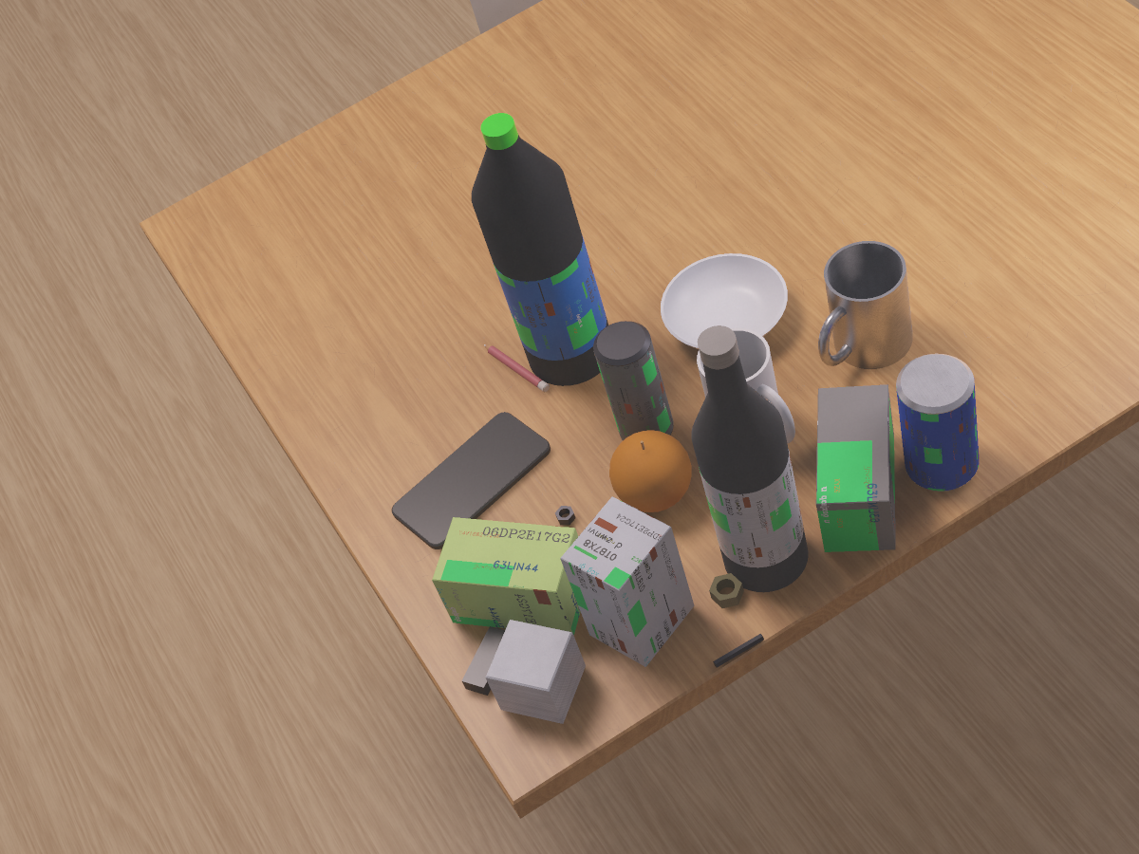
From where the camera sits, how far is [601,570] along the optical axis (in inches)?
59.24

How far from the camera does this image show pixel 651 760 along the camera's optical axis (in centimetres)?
254.7

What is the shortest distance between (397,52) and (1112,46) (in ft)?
6.449

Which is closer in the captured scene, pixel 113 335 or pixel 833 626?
pixel 833 626

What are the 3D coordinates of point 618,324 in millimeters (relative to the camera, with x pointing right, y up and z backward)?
(45, 93, -1656)

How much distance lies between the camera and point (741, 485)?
58.36 inches

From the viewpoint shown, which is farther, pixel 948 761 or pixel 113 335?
pixel 113 335

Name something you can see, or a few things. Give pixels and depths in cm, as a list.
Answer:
- bowl (723, 297): 182.5 cm
- can (938, 421): 154.9 cm

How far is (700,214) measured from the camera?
1.909 m

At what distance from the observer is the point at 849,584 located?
5.228 ft

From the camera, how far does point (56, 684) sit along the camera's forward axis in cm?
284.8

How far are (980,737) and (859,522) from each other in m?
0.997

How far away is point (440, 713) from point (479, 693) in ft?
3.558

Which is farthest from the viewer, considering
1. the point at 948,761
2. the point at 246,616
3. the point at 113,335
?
the point at 113,335

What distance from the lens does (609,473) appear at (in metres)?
1.667

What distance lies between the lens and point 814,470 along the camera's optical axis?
5.500 feet

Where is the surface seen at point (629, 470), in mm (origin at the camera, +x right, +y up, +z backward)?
(54, -39, -1641)

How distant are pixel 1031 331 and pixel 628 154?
50.3cm
